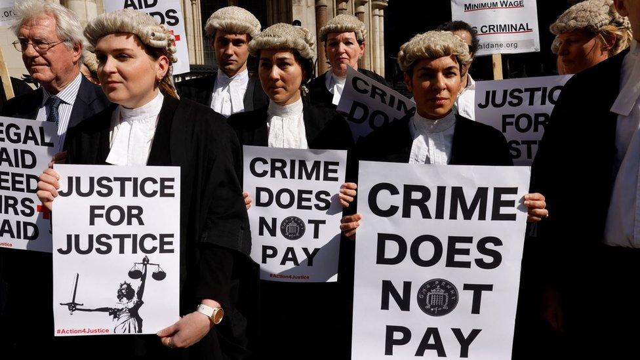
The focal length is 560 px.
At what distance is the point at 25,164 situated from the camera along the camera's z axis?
8.91 ft

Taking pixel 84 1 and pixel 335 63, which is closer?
pixel 335 63

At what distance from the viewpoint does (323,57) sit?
45.9 ft

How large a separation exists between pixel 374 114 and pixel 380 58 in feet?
61.9

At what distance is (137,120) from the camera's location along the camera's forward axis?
2.37 metres

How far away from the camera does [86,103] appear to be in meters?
2.99

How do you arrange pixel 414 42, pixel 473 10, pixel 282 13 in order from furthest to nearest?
pixel 282 13
pixel 473 10
pixel 414 42

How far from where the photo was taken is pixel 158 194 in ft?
7.23

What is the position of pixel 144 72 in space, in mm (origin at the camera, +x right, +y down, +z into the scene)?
(-708, -434, 2275)

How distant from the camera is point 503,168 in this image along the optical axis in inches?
91.0

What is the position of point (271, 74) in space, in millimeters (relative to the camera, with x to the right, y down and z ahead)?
(-271, -593, 3168)

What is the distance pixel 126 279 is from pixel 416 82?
160 centimetres

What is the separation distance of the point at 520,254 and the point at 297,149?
1.17 m

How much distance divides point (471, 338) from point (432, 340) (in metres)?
0.16

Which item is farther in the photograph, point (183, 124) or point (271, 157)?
point (271, 157)

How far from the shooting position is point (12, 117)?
2764 mm

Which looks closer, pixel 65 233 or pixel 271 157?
pixel 65 233

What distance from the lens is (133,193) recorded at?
7.27ft

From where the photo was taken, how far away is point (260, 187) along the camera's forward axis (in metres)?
2.93

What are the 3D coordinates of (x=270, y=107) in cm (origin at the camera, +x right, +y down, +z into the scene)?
(-29, -43, 331)

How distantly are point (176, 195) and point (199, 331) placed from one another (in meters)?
0.53

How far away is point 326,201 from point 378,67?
63.6 feet

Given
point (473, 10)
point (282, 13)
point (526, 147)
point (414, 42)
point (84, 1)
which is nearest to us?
point (414, 42)
